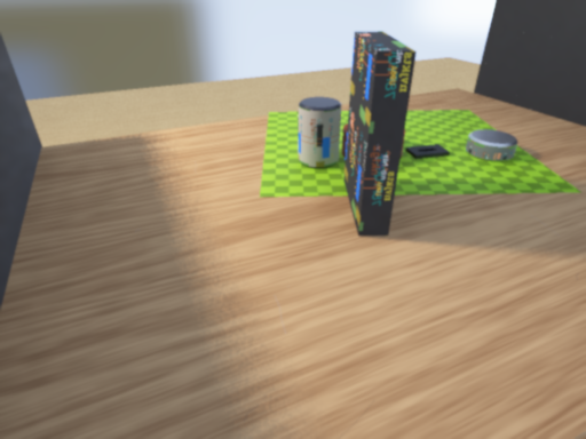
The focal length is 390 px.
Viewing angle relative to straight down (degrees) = 58
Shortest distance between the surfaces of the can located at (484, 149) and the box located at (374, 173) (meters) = 0.233
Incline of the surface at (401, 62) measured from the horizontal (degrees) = 90
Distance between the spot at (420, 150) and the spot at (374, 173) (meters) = 0.329
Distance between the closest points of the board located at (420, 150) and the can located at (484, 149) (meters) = 0.037
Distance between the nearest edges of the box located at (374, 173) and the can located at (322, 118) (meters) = 0.052
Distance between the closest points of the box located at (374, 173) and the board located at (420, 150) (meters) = 0.136
